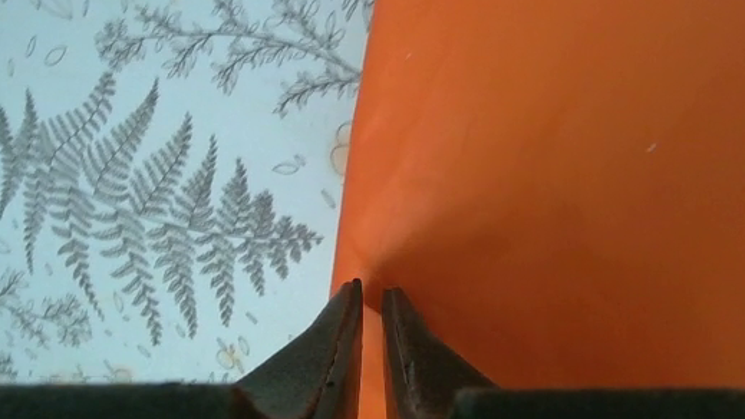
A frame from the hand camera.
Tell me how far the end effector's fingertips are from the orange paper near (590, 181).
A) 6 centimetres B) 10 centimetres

A) 6 centimetres

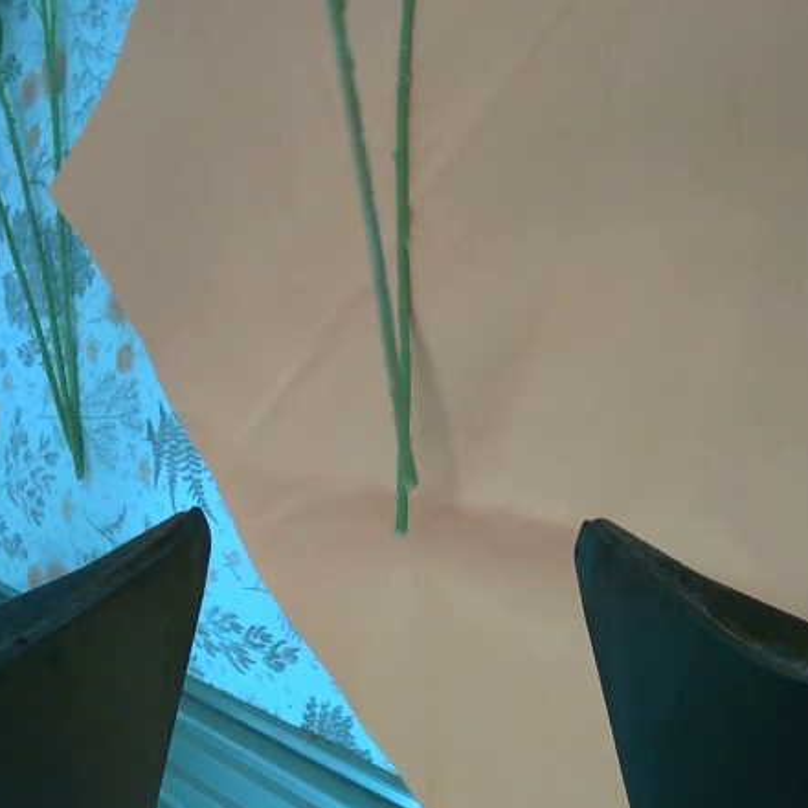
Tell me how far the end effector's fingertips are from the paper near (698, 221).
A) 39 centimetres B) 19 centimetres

B) 19 centimetres

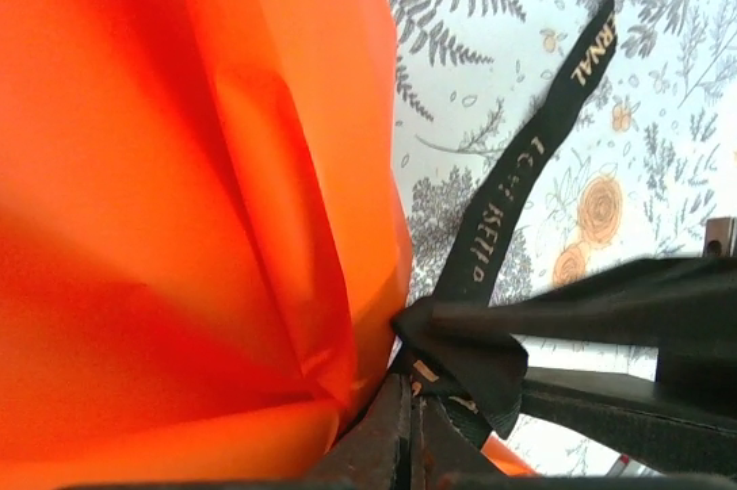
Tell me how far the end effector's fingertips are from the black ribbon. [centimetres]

2 centimetres

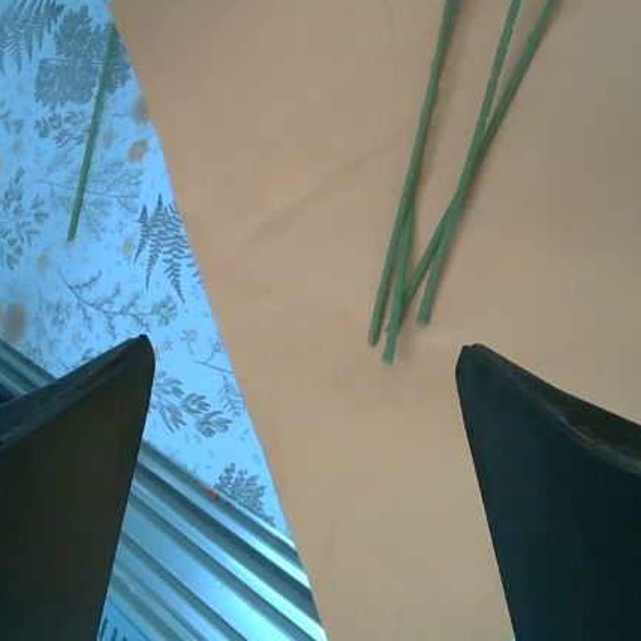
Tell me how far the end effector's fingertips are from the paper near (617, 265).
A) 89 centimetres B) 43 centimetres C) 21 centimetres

C) 21 centimetres

